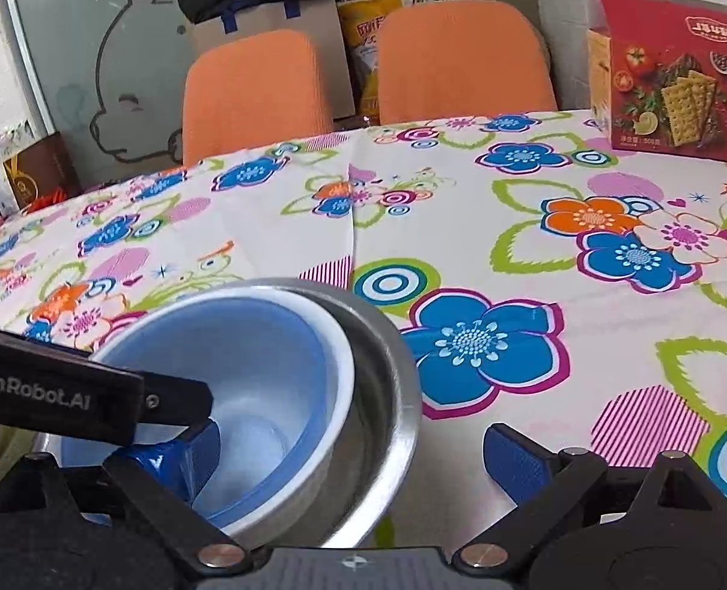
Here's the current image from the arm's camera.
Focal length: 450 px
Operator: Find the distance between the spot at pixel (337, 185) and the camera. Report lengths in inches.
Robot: 14.9 in.
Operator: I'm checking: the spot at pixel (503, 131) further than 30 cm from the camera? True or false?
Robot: true
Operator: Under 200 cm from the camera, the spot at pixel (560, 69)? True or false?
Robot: true
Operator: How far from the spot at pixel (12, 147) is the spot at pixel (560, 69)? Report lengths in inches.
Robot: 85.3 in or so.
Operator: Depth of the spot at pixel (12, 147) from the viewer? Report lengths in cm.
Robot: That's 148.4 cm.
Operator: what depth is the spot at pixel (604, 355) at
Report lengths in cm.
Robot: Looks like 17.5 cm.
